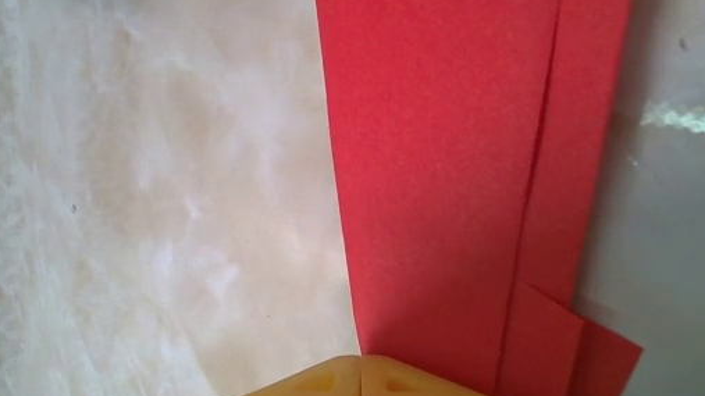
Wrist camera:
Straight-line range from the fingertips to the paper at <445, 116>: 4.8 cm.
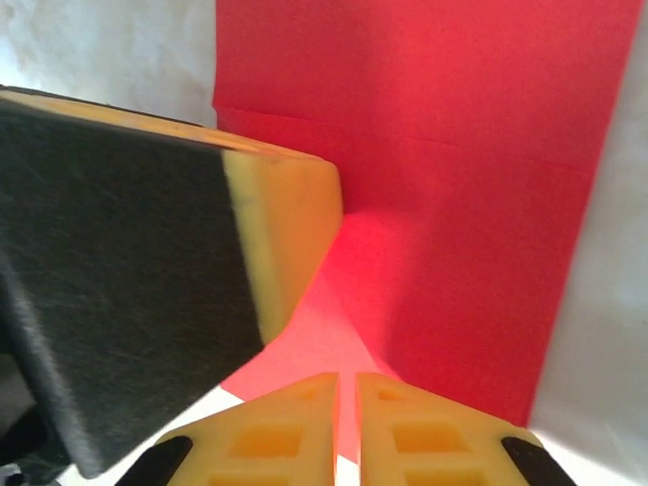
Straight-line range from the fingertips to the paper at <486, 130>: 6.2 cm.
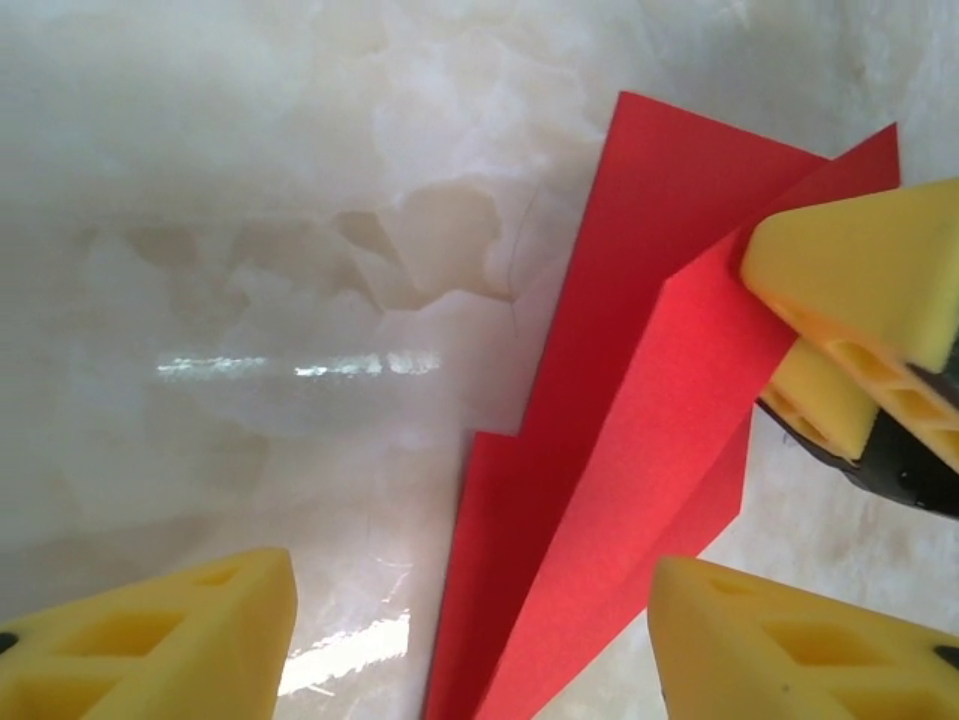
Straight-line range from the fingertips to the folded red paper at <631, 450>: 4.7 cm.
